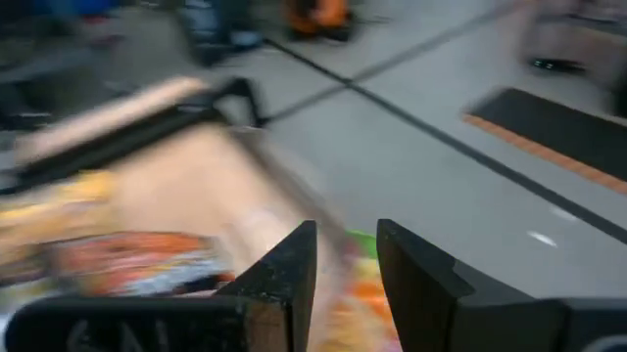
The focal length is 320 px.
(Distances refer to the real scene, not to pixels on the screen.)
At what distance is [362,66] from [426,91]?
21.34 inches

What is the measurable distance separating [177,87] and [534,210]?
4.622 ft

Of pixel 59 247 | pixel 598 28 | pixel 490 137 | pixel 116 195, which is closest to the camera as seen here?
pixel 59 247

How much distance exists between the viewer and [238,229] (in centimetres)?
36.0

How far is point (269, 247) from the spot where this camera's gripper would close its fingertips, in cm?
24.4

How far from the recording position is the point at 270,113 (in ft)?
6.586

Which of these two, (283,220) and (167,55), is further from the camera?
(167,55)

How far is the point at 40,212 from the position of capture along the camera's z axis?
0.364 m

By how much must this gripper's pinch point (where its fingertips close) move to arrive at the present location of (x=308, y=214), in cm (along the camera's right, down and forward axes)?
(-1.8, 2.3, 25.1)

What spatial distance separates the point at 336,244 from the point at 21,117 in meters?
2.633

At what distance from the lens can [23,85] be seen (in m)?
2.223

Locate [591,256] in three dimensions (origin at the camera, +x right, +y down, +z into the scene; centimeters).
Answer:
(101.9, 28.9, 115.2)

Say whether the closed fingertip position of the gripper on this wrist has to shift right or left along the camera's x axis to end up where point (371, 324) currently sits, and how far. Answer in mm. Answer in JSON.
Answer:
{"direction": "right", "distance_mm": 37}

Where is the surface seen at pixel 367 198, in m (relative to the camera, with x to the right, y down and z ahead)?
(0.245, 0.091, 1.453)

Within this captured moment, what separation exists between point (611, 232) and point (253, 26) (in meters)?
2.692

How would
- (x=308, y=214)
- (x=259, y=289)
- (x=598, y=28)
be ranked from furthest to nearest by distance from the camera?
(x=598, y=28)
(x=308, y=214)
(x=259, y=289)

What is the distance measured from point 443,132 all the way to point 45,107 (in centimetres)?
277.8

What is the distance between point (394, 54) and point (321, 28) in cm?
64.2

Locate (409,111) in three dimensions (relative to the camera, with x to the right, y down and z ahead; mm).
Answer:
(566, -394, 1870)

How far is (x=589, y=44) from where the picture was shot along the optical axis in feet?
6.750

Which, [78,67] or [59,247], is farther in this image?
[78,67]

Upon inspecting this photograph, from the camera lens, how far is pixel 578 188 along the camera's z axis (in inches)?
53.51

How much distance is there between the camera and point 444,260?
7.3 cm

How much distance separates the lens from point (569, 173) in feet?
4.651

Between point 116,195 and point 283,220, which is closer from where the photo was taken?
point 283,220

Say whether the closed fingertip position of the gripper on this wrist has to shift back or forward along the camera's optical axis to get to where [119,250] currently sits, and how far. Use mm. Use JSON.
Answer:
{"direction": "forward", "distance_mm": 131}

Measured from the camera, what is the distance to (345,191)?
4.905ft
